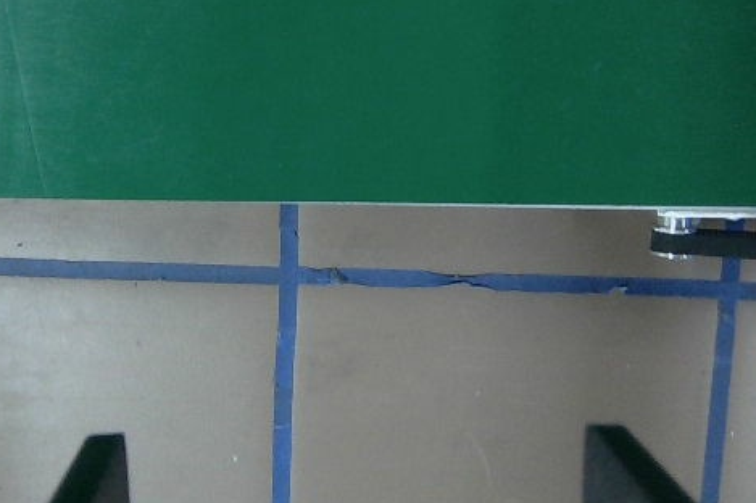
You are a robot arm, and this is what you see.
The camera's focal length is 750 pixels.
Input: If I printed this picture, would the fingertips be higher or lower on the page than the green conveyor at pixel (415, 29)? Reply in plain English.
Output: The fingertips are lower in the picture.
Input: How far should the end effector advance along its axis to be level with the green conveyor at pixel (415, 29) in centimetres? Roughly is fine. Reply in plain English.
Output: That'd be 18 cm.
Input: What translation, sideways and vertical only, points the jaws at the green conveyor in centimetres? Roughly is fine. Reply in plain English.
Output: 4 cm to the right and 10 cm up, then it's aligned.
